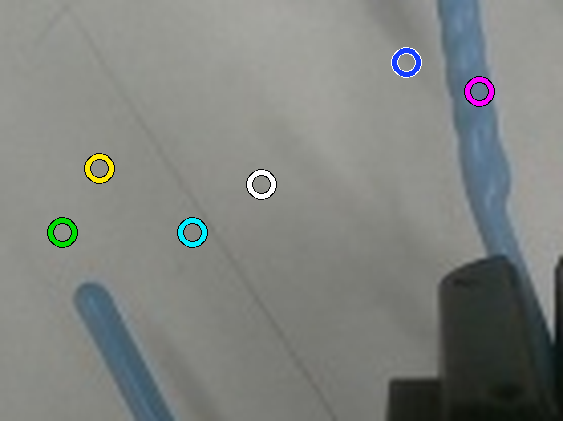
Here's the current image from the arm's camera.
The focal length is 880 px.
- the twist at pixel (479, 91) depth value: 15.2 cm.
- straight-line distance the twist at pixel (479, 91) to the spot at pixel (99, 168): 7.0 cm.
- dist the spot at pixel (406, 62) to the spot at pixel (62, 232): 7.0 cm.
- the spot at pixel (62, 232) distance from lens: 17.1 cm.
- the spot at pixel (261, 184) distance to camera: 16.2 cm.
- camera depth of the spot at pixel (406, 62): 15.6 cm.
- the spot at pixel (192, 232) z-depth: 16.5 cm.
